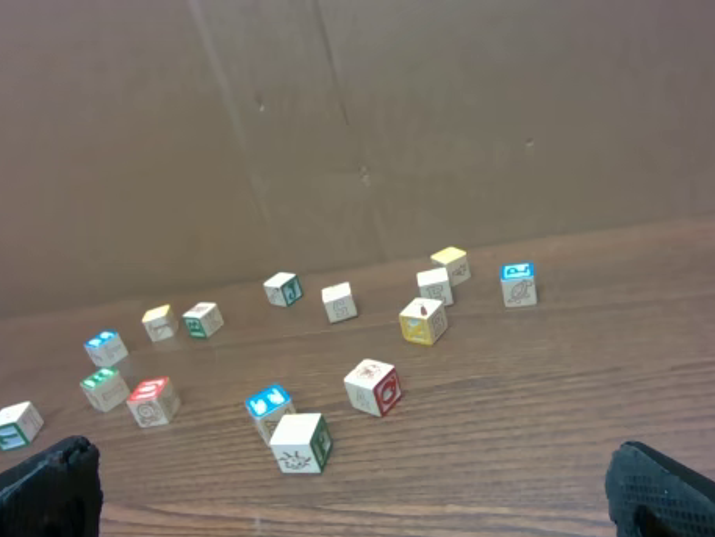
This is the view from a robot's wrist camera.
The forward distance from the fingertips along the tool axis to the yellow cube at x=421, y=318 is 323 millimetres.
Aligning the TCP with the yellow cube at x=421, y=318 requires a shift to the right.
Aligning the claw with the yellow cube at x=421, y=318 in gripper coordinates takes 47 millimetres to the right and 146 millimetres down.
